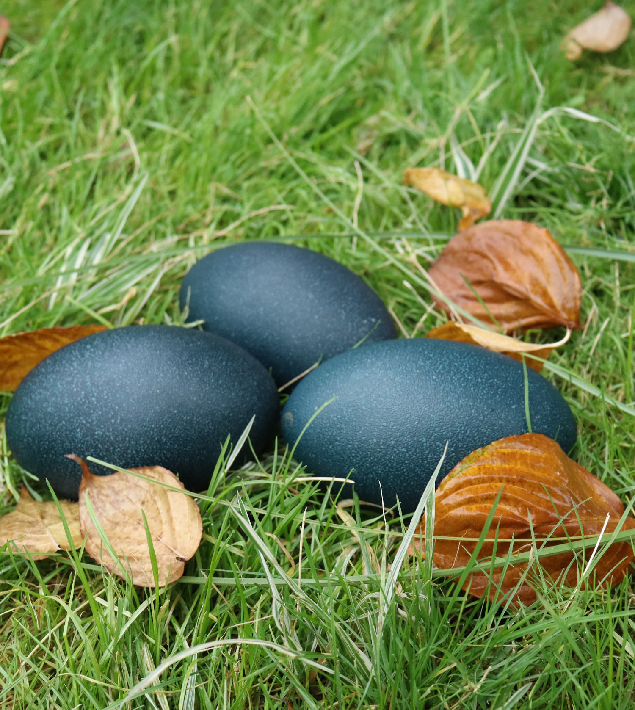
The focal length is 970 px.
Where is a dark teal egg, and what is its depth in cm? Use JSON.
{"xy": [414, 413], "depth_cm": 41.8}
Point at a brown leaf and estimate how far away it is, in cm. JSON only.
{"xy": [510, 276], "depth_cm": 50.3}
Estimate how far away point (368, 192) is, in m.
0.58
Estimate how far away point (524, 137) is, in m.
0.56
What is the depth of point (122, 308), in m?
0.53
